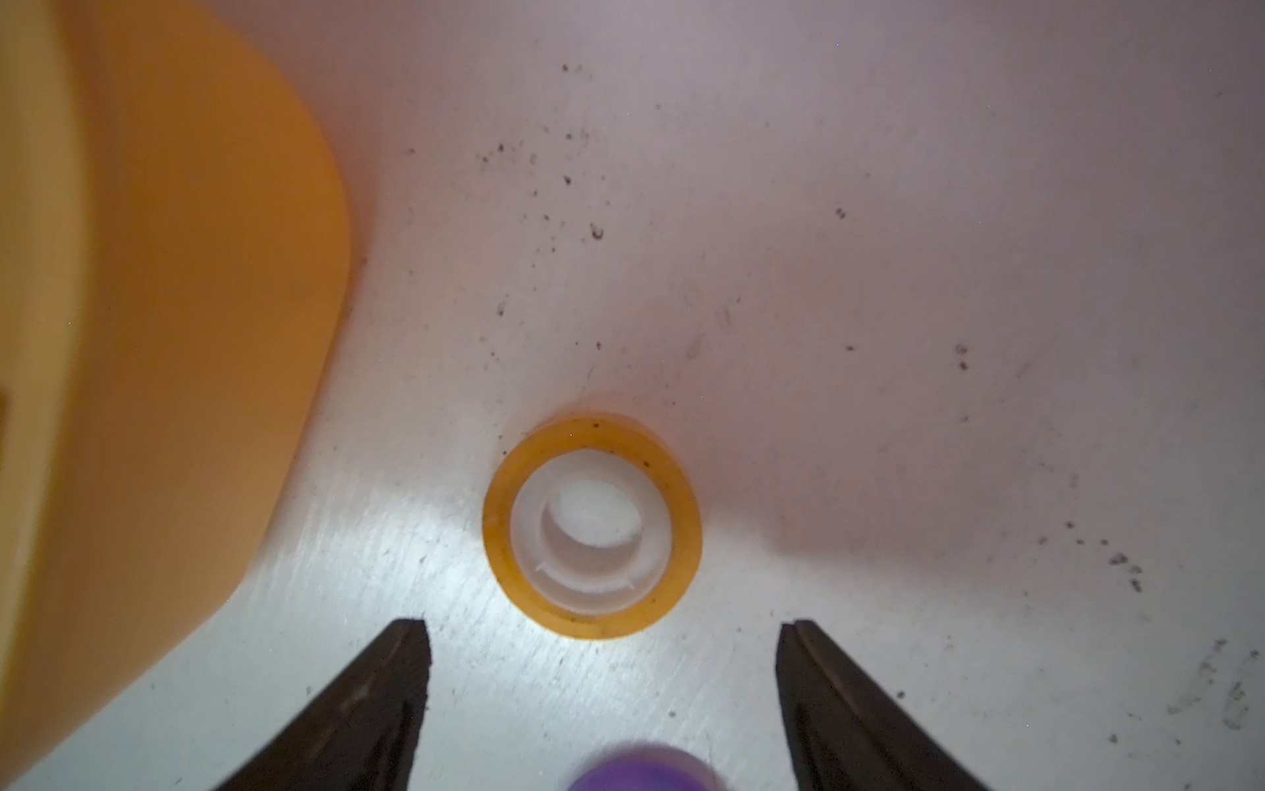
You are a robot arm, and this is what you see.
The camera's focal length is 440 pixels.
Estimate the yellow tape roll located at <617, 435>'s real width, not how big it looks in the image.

5.4 cm.

